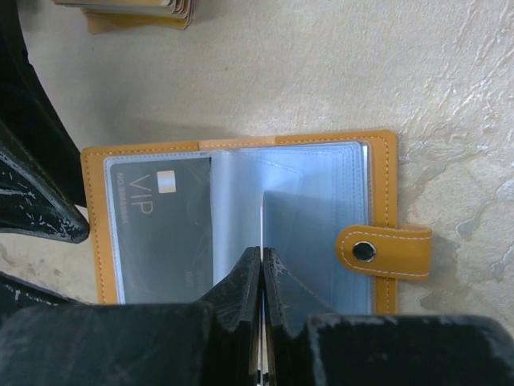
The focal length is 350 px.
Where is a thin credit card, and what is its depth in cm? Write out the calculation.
Location: (160, 196)
Edge pixels: (112, 234), (211, 228)
Span in the image = sqrt((211 - 112)^2 + (234 - 228)^2) = 99 px
Actual span: about 5.3 cm
Distance = focal length * actual span / span in the image = 350 * 5.3 / 99 = 18.7 cm
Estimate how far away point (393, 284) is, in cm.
15.9
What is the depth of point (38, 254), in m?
0.29
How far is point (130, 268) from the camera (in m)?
0.18
